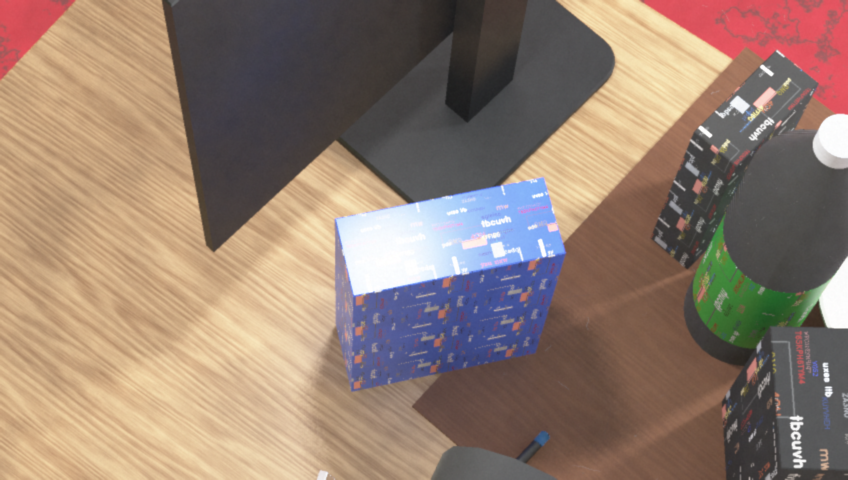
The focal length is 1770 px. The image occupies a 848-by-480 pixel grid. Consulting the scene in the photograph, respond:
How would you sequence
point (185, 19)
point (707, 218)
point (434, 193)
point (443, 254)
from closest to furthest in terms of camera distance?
point (185, 19)
point (443, 254)
point (707, 218)
point (434, 193)

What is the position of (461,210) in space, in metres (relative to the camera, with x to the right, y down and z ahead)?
(0.025, -0.020, 1.188)

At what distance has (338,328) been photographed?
4.421 ft

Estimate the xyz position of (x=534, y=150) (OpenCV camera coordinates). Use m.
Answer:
(0.089, -0.072, 1.428)

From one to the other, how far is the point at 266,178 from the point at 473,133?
248 mm

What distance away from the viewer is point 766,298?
1.240 meters

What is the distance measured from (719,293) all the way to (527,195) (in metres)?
0.182

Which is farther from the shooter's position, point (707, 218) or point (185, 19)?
point (707, 218)

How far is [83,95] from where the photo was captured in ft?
4.716

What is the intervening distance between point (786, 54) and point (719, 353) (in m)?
1.015

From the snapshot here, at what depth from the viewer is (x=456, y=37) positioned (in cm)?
133.2

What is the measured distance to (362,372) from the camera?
130.9 cm

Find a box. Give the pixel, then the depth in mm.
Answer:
[729,154], 1225 mm

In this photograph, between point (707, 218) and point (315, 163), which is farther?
point (315, 163)

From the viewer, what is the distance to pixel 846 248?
116.8 centimetres

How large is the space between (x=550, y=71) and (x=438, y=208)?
1.001 feet

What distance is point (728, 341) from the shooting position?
1331mm

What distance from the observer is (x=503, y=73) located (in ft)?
4.642
